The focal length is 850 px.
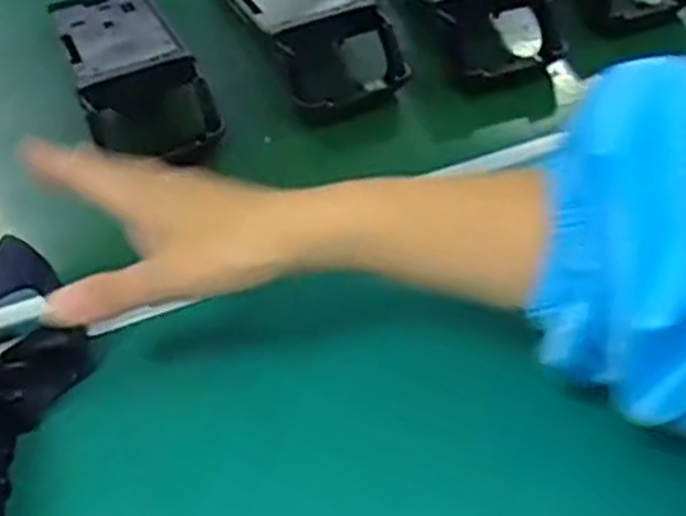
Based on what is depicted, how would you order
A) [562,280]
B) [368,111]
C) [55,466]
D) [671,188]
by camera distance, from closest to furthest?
1. [671,188]
2. [562,280]
3. [55,466]
4. [368,111]

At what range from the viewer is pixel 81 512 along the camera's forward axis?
0.408 metres

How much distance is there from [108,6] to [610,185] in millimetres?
471

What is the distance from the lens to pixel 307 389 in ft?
1.499

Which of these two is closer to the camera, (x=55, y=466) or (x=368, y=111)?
(x=55, y=466)

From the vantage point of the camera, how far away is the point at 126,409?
1.438 ft

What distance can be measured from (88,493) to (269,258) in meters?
0.152

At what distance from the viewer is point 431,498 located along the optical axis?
0.443m

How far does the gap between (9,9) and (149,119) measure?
190 mm

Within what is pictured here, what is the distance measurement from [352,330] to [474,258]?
0.118 metres

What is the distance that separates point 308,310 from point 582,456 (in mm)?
161

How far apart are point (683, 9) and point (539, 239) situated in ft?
1.209

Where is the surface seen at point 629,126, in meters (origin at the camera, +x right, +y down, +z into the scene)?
(0.107, -0.049, 0.319)

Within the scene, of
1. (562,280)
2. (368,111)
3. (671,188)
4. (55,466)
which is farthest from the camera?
(368,111)

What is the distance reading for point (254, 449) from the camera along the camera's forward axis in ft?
1.465

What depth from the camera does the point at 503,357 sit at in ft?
1.488

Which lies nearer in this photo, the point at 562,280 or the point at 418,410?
the point at 562,280

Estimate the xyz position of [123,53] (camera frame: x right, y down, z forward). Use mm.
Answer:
(-151, -140, 583)

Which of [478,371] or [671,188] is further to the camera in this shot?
[478,371]

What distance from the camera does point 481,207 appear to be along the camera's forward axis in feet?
1.163

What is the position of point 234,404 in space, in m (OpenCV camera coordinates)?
(-0.058, 0.078, 0.451)

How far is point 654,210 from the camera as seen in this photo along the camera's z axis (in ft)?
1.002

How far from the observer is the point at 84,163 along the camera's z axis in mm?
405
